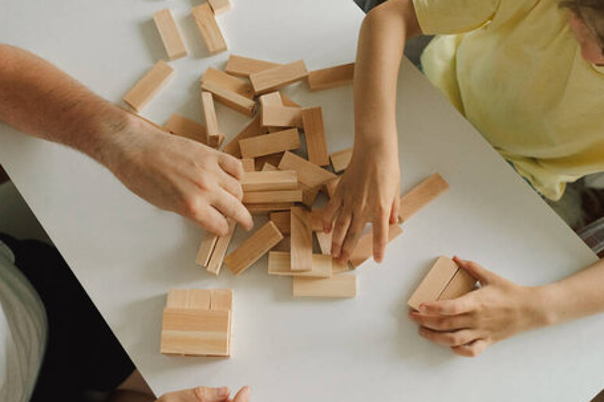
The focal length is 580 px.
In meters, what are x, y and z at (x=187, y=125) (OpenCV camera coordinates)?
(-0.20, -0.13, 1.01)

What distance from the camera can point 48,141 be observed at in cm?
98

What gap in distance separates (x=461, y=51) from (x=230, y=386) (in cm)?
85

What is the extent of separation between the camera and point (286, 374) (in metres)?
0.88

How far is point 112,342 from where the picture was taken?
116 cm

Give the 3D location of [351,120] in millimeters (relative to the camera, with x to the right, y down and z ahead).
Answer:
(86, -143, 1030)

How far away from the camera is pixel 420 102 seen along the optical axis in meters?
1.04

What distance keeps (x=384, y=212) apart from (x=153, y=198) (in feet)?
1.21

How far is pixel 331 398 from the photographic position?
874 millimetres

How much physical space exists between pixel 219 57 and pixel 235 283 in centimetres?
42

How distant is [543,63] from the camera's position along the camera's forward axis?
1079 mm

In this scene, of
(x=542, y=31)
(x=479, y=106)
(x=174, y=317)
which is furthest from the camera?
(x=479, y=106)

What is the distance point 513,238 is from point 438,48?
534 mm

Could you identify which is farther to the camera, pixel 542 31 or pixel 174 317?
pixel 542 31

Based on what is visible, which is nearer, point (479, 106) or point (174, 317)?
point (174, 317)

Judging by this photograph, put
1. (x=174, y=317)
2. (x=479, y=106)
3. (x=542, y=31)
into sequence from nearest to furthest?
1. (x=174, y=317)
2. (x=542, y=31)
3. (x=479, y=106)

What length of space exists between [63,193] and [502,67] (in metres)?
0.85

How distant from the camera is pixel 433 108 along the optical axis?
1.04 meters

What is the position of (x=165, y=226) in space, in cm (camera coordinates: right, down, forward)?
(-23, 4, 95)

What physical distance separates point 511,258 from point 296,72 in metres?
0.48

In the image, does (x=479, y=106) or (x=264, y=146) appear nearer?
(x=264, y=146)

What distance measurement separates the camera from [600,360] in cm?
93

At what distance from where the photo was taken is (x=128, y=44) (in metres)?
1.05
